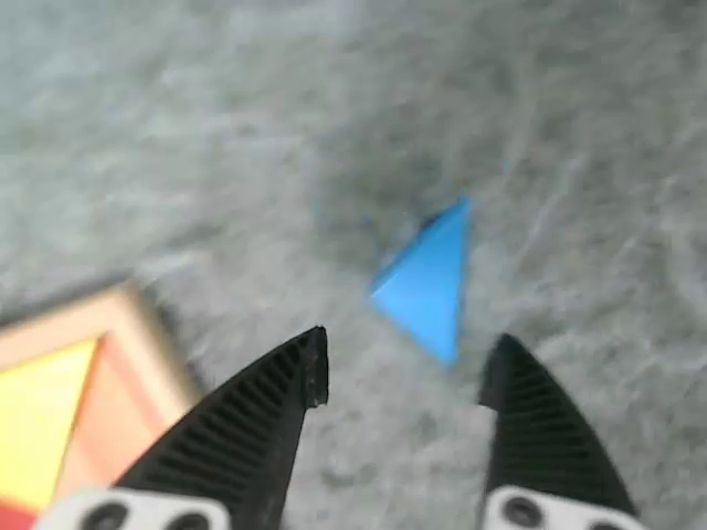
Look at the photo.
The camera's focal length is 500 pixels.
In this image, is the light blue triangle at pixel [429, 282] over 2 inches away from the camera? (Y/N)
Y
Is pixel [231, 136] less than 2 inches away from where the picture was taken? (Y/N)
N
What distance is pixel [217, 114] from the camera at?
5.1 inches
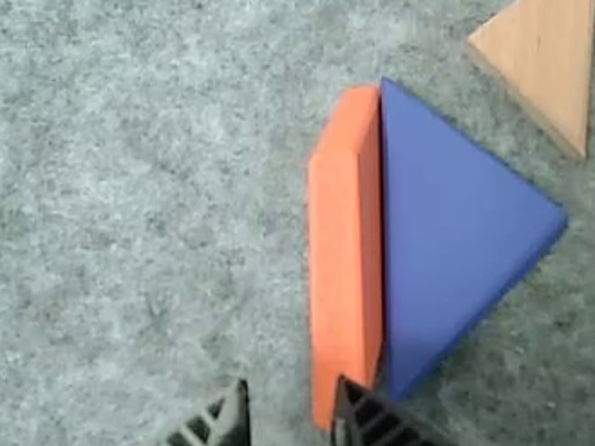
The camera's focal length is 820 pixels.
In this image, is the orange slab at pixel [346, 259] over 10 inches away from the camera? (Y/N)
N
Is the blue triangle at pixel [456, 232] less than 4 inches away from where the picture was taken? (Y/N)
N
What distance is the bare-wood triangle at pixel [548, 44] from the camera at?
6.0 inches
